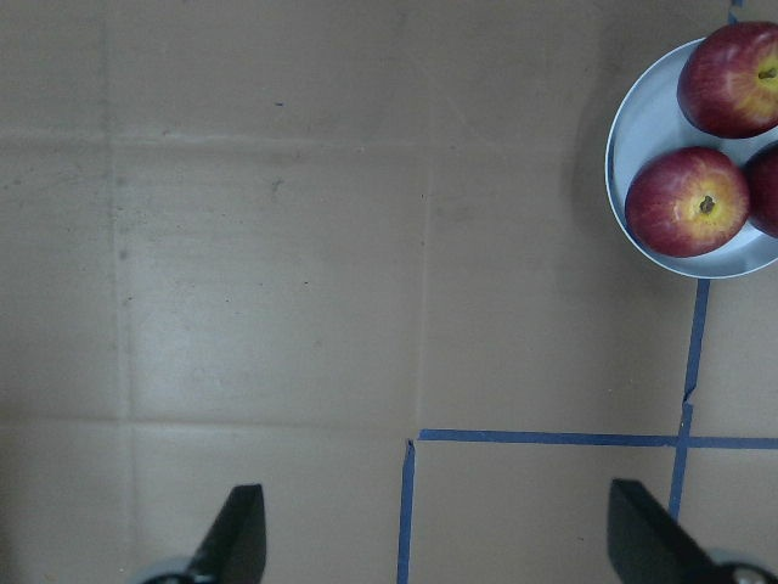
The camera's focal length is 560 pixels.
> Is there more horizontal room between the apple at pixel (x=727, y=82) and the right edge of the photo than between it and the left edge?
no
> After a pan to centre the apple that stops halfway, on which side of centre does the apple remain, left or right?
right
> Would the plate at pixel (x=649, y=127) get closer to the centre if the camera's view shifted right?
yes
